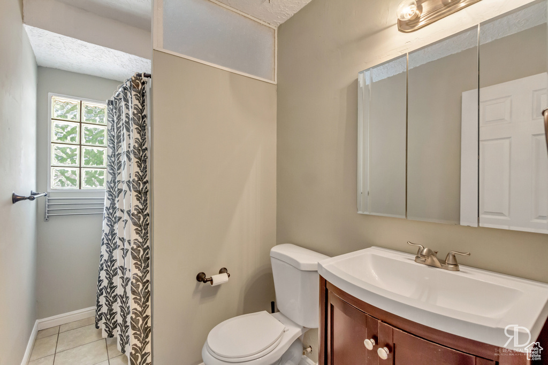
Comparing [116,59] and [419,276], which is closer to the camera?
[419,276]

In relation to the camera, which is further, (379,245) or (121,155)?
(121,155)

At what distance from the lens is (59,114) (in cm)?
230

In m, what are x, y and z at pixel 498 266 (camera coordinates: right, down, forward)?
(0.83, 0.31, 0.94)

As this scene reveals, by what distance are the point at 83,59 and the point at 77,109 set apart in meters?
0.51

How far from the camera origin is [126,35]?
2.01m

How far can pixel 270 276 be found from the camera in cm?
201

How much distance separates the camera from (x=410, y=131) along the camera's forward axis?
118 cm

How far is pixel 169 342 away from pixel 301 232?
1067 mm

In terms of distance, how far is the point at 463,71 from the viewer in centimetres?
102

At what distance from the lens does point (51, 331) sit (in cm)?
218

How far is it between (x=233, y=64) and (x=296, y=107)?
21.6 inches

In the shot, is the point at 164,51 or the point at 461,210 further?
the point at 164,51

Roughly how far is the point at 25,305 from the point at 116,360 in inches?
29.5

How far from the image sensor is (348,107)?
147 cm

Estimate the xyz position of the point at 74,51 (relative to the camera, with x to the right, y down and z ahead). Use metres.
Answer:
(-1.55, -1.02, 1.97)

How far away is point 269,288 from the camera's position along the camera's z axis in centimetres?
200

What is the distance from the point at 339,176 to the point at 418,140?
48 centimetres

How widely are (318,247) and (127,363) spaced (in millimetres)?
1607

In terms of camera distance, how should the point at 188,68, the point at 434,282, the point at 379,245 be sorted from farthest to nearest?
the point at 188,68 > the point at 379,245 > the point at 434,282

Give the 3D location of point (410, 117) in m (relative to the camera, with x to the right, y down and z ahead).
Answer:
(0.64, -0.30, 1.18)

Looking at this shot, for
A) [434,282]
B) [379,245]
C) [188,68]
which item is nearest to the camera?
[434,282]

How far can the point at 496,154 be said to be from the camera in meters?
0.93
